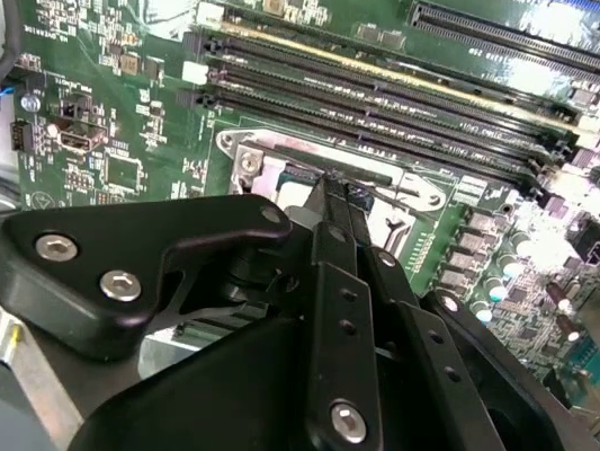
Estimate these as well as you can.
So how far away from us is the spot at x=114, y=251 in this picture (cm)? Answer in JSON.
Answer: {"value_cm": 7.7}
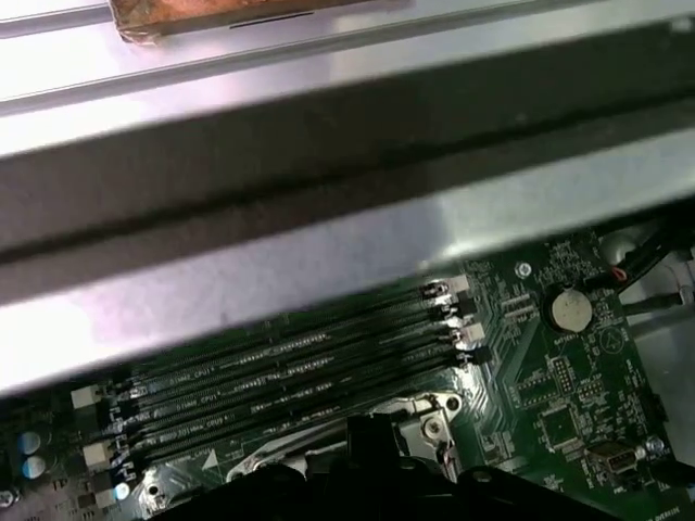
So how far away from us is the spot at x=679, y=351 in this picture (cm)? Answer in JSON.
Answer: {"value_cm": 22.2}
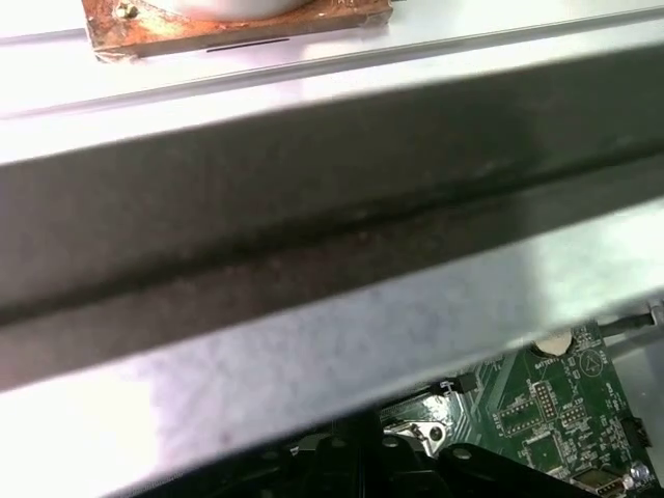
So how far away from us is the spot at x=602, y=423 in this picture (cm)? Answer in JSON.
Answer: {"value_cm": 18.7}
